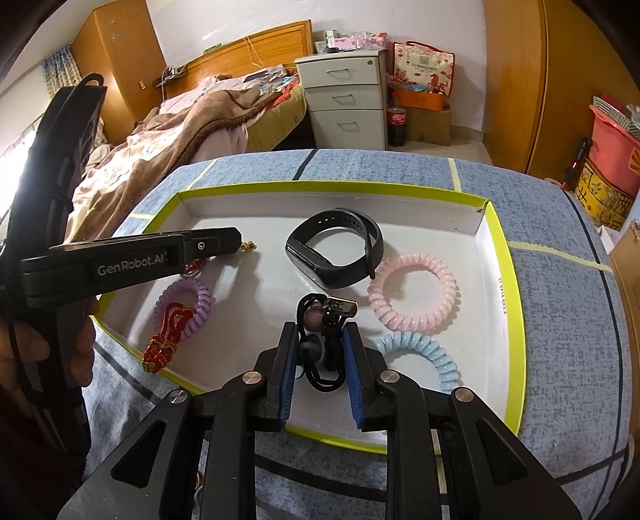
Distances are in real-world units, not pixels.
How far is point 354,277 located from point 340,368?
4.9 centimetres

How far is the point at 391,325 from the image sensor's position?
0.412ft

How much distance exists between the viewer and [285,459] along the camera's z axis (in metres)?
0.094

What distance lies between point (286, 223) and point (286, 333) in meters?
0.111

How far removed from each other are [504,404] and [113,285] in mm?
169

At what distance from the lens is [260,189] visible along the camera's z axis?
18.8 cm

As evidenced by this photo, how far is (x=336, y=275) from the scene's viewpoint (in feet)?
0.428

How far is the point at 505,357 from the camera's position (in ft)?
0.286

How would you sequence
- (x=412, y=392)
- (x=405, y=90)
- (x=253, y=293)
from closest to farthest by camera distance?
1. (x=412, y=392)
2. (x=253, y=293)
3. (x=405, y=90)

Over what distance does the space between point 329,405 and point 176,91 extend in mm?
2432

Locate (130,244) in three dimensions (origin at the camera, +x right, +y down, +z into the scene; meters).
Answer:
(-0.071, -0.009, 0.073)

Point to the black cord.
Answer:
(329, 361)

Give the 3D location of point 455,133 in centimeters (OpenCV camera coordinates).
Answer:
(89.0, -88.2, 124.4)

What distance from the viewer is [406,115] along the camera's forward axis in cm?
111.7

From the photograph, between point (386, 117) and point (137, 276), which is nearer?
point (137, 276)

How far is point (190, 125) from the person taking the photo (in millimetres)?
591

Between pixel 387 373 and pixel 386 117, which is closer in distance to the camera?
pixel 387 373

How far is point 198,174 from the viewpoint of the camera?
301mm
